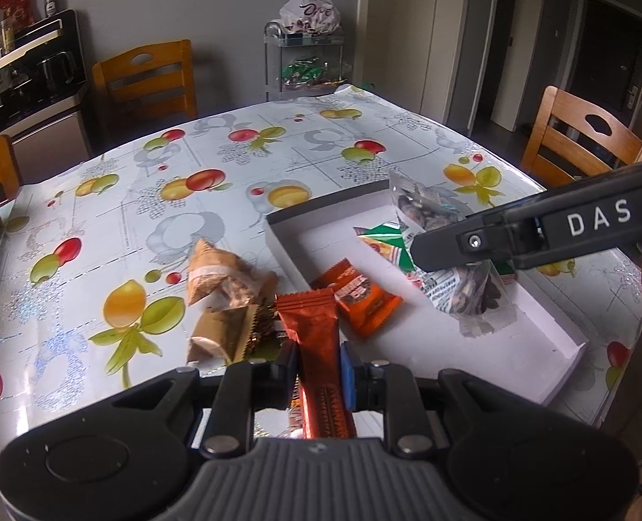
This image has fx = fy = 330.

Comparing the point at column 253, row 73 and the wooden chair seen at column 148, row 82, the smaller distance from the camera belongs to the wooden chair seen at column 148, row 82.
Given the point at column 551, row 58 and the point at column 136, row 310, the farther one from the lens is the point at column 551, row 58.
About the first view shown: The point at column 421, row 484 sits 5 centimeters from the camera.
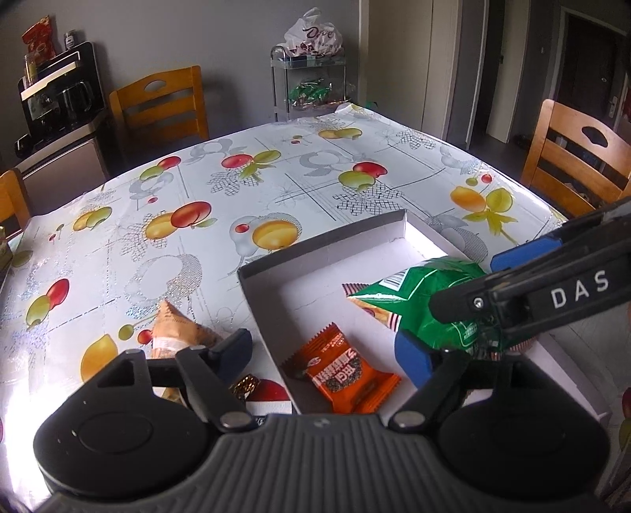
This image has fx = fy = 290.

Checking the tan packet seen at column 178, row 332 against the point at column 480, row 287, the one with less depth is the point at column 480, row 287.
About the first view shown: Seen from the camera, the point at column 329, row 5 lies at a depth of 111 centimeters.
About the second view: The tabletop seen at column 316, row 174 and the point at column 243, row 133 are 26 centimeters apart.
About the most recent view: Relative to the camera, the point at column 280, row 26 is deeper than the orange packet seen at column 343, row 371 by 86 centimeters.
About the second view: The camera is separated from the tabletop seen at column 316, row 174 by 44 centimeters.
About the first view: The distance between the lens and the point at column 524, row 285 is 28 centimeters.
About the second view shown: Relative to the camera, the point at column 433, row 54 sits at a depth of 177 centimeters.
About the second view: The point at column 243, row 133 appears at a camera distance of 58 centimeters.
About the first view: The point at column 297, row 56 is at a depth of 131 centimeters.
